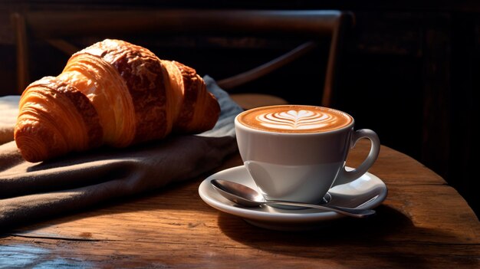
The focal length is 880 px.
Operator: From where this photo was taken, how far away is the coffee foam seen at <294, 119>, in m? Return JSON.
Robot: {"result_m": 0.671}
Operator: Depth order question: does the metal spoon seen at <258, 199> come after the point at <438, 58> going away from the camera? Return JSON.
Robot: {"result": false}
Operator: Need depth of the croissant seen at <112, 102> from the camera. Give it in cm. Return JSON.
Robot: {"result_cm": 76.2}
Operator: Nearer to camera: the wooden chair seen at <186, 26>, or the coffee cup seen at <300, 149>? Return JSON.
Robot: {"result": "coffee cup"}
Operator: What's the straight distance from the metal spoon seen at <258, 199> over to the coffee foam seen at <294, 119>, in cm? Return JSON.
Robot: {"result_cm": 6.9}
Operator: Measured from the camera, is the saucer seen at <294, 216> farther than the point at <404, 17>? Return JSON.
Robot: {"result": false}
